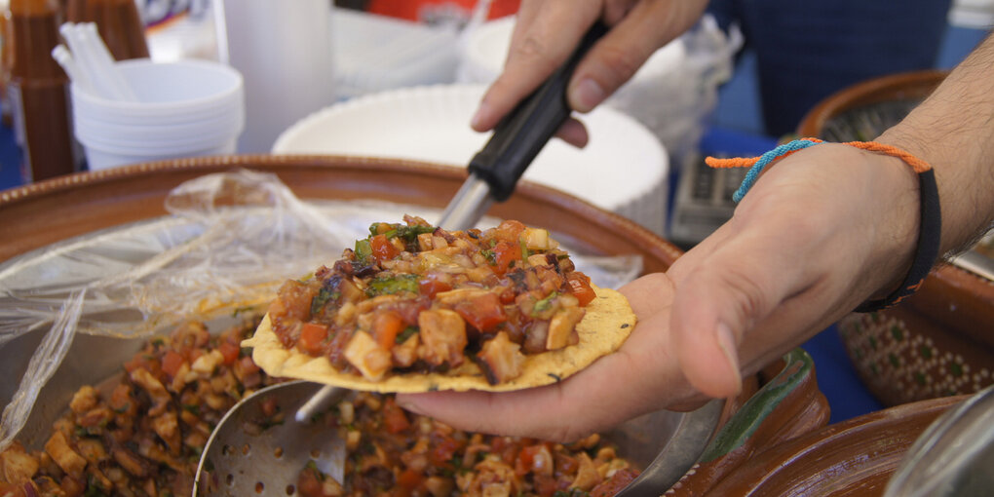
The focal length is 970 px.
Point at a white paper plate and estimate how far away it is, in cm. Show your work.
Location: (451, 141)
Edge pixels: (287, 130), (666, 174)
Size in pixels = √((666 − 287)² + (174 − 130)²) = 382 px
True size ≈ 25.4 cm
Distance from the camera = focal length × true size / size in pixels = 970 × 25.4 / 382 = 64.5 cm
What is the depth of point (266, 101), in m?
0.704
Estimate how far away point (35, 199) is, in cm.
44.2
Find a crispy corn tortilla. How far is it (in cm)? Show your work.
Location: (537, 365)
Edge pixels: (259, 365), (624, 342)
Size in pixels = √((624 − 259)² + (365 − 342)²) = 366 px
True size ≈ 11.8 cm
Distance from the camera = focal length × true size / size in pixels = 970 × 11.8 / 366 = 31.3 cm
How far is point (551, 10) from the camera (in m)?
0.465
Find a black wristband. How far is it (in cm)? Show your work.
Location: (922, 248)
Edge pixels: (892, 306), (935, 172)
Size in pixels = √((935 − 892)² + (306 − 172)²) = 141 px
True size ≈ 4.7 cm
Distance from the camera = focal length × true size / size in pixels = 970 × 4.7 / 141 = 32.3 cm
